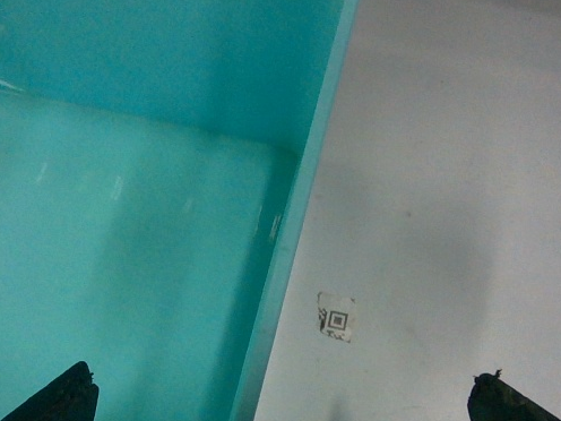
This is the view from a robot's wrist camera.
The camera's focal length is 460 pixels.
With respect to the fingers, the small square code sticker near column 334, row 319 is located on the right.
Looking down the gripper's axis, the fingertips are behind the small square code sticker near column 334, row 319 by 0.08 metres.
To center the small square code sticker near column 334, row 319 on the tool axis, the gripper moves 0.03 metres right and 0.04 metres down.
